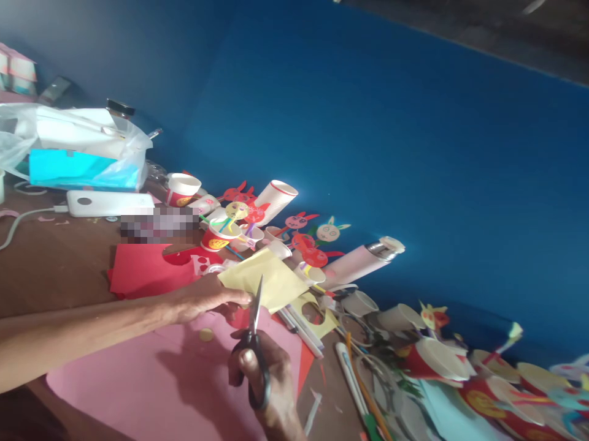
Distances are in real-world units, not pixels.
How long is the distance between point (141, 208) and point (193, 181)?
0.16 meters

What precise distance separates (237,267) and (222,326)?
14.1cm

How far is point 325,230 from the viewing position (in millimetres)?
514

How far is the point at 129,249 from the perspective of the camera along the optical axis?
280 mm

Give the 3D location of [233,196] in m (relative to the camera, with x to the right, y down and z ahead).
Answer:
(-0.171, -0.091, 0.524)

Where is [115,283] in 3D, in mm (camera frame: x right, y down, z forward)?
(-264, 127, 235)

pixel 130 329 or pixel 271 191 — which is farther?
pixel 271 191

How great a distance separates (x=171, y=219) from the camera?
397 millimetres

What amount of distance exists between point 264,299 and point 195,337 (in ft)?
0.43

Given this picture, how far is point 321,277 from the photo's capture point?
45.9 cm

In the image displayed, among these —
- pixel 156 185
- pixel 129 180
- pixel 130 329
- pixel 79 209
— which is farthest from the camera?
pixel 156 185

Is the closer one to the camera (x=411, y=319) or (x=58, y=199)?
(x=58, y=199)

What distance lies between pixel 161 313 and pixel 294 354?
269 mm

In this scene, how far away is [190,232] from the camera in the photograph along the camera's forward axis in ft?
1.46

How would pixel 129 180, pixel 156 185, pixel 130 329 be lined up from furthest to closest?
1. pixel 156 185
2. pixel 129 180
3. pixel 130 329

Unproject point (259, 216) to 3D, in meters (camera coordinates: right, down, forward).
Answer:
(-0.084, -0.014, 0.457)

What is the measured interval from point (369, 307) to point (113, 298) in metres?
0.52

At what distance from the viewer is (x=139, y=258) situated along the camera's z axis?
0.28 meters

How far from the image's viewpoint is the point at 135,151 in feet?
1.14

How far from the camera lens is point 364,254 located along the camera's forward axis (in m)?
0.45

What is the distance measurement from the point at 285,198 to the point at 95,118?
18.02 inches

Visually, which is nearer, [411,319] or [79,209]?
[79,209]

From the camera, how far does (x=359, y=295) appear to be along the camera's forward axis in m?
0.51
